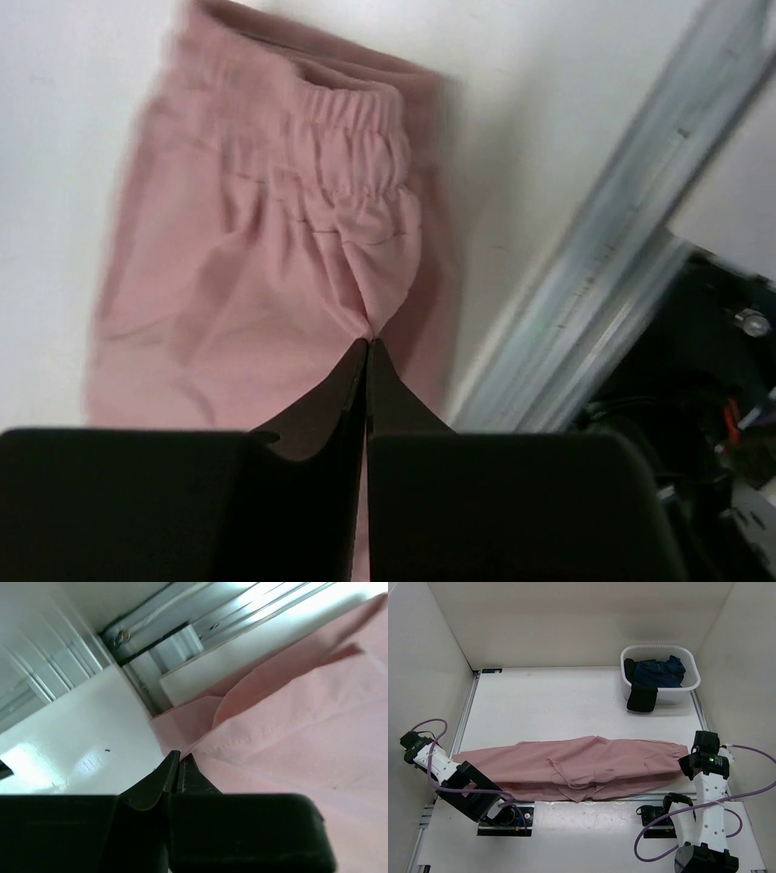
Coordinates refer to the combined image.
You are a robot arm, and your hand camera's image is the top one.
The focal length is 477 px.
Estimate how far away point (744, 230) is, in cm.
20.4
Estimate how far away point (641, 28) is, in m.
0.189
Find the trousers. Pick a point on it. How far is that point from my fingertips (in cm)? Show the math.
Where the fingertips would meet: at (368, 351), depth ≈ 14.9 cm
Trousers: at (267, 267), depth ≈ 21.8 cm
Ahead = object depth - fingertip depth = 21.8 - 14.9 = 6.9 cm
Right of the fingertips ≈ -4.9 cm
Down from the fingertips ≈ -3.1 cm
Total distance = √(ahead² + right² + down²) = √(6.9² + (-4.9)² + (-3.1)²) = 9.0 cm
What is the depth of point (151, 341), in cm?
26.6
